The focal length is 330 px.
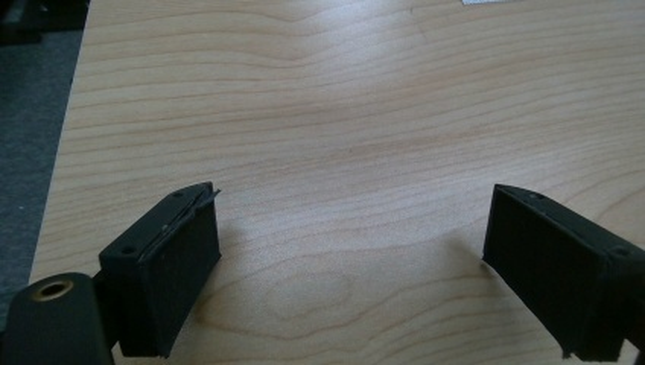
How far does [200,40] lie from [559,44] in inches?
6.36

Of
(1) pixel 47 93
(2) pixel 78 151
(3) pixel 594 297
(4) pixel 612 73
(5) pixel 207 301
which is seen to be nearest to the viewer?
(3) pixel 594 297

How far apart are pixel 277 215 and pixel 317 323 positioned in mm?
35

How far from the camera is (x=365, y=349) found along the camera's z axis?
3.60 inches

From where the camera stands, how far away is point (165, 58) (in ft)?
0.46

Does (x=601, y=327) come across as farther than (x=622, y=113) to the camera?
No

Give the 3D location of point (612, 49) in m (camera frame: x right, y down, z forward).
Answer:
(0.131, -0.060, 0.149)

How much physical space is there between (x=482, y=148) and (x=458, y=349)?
2.76 inches

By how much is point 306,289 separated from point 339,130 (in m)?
0.06

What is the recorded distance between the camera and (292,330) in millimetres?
93

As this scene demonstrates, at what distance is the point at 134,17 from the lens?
0.15 m

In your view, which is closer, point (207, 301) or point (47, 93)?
point (207, 301)

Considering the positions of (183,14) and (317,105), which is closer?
(317,105)

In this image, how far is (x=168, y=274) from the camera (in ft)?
0.22

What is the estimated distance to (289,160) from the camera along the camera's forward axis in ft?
0.39

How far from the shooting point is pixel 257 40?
145 mm

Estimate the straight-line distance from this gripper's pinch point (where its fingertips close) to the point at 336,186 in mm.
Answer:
8

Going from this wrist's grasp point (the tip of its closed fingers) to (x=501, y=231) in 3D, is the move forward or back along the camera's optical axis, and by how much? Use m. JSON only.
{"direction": "back", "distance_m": 0.029}

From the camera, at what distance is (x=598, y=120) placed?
0.13 m

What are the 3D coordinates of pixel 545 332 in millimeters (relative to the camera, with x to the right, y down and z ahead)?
(64, 43, 95)

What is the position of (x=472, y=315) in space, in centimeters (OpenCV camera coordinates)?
(4.4, 3.9, 9.6)

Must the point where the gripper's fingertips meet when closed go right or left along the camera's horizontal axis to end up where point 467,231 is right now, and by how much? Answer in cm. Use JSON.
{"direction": "right", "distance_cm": 3.8}

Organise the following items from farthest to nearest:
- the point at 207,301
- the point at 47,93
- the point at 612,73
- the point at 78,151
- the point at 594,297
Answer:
1. the point at 47,93
2. the point at 612,73
3. the point at 78,151
4. the point at 207,301
5. the point at 594,297

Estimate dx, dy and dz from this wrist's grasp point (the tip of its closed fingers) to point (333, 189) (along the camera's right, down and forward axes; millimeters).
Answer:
(-6, -5, 0)

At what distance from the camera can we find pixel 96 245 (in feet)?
0.34

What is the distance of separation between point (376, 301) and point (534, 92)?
0.11 metres
